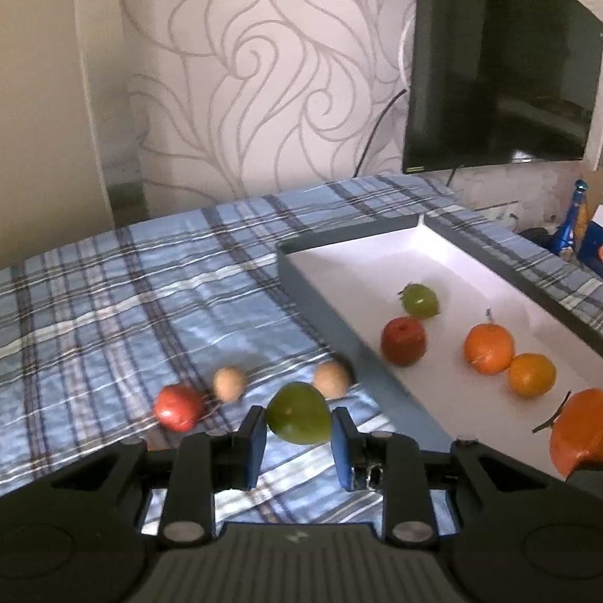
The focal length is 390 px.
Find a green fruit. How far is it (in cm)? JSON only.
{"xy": [298, 415], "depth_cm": 14.7}
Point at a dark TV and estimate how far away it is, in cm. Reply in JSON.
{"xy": [503, 87], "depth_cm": 64.4}
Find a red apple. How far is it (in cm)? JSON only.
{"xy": [177, 408], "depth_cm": 22.5}
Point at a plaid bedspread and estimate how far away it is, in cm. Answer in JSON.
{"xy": [47, 361], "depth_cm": 28.1}
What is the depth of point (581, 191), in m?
0.943
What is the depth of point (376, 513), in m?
0.192
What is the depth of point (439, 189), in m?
0.603
